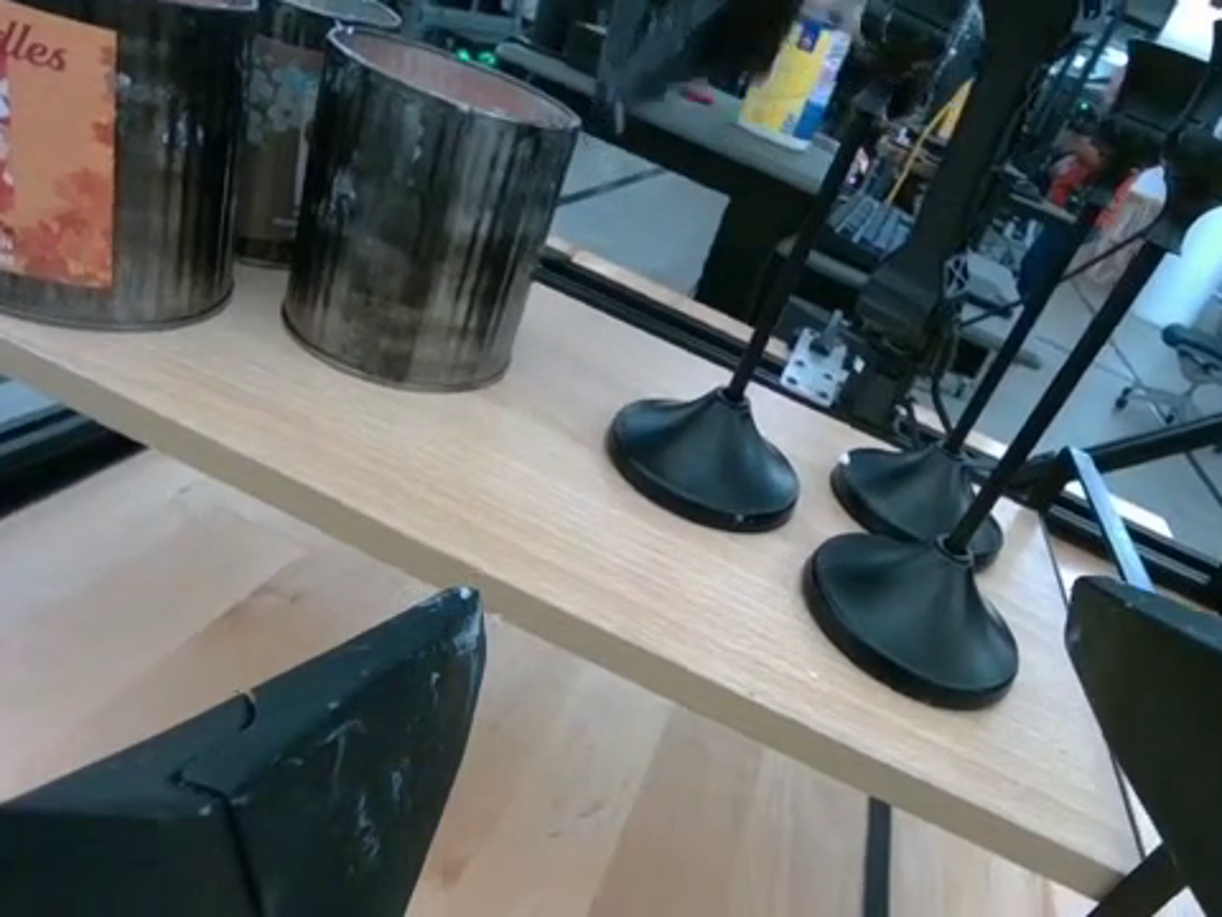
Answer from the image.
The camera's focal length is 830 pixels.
the silvery jar measured width (centimeters): 7
length estimate for the silvery jar (centimeters): 11
the silvery jar range from camera (centimeters): 23
